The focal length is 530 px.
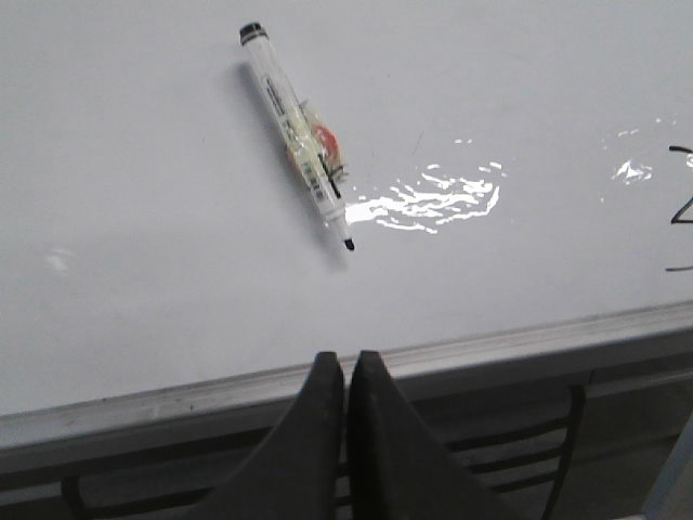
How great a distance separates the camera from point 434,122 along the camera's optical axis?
1.065 feet

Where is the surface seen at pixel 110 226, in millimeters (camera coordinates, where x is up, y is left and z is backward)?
(6, 133, -303)

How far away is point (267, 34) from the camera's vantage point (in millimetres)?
313

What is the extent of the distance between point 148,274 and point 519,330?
0.225 m

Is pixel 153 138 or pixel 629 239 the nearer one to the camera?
pixel 153 138

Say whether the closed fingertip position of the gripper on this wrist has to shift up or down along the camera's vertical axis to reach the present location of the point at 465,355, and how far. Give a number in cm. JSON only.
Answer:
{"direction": "down", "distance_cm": 3.9}

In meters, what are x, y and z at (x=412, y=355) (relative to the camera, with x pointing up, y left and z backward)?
(-0.071, -0.039, -0.325)

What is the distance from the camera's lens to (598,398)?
17.61 inches

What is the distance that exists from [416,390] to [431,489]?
0.911ft

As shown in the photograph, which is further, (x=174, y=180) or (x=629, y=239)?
(x=629, y=239)

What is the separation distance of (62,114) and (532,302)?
29.6 cm

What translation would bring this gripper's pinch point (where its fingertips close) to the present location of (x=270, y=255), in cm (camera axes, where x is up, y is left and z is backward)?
(2.3, 4.5, -19.7)

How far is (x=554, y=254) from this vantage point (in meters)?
0.334

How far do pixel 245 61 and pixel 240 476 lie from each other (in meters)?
0.281

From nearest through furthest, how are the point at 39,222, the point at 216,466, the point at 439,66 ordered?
1. the point at 39,222
2. the point at 439,66
3. the point at 216,466

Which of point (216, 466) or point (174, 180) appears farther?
point (216, 466)

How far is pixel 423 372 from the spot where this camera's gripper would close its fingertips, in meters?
0.217

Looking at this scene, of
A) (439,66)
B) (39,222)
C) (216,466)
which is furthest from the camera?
(216,466)

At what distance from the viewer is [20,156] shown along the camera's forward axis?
0.974 feet

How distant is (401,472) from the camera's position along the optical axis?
71 mm

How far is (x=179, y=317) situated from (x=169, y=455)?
5.43 inches

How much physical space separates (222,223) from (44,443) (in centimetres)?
15.5

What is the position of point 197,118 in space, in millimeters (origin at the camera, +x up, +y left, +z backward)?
(69, 86, -309)

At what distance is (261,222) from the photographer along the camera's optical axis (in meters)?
0.313

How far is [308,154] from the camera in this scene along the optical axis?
29.2cm

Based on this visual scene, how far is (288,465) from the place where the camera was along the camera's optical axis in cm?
7.2

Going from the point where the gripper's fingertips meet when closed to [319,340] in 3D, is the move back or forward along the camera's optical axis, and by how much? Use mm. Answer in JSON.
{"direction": "forward", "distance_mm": 201}
